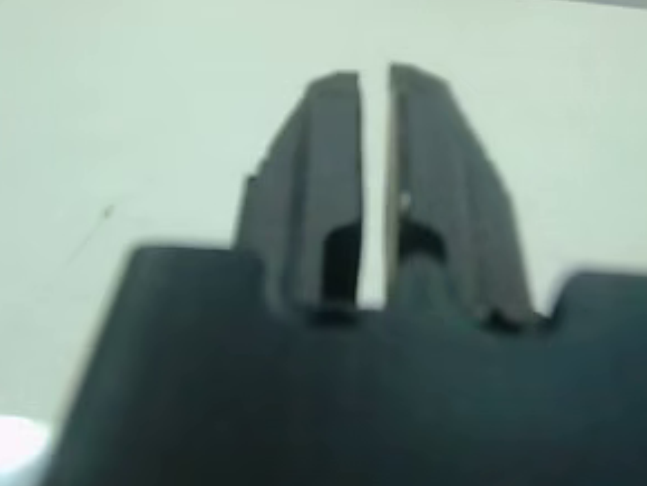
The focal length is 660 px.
Give me the depth of the point at (360, 3).
A) 2278 mm
B) 1404 mm
C) 866 mm
D) 534 mm
-> D) 534 mm
Give me the depth of the point at (161, 152).
A) 481 mm
B) 159 mm
C) 277 mm
D) 92 mm
-> C) 277 mm
Give me the depth of the point at (25, 308).
A) 411 mm
B) 193 mm
-> B) 193 mm
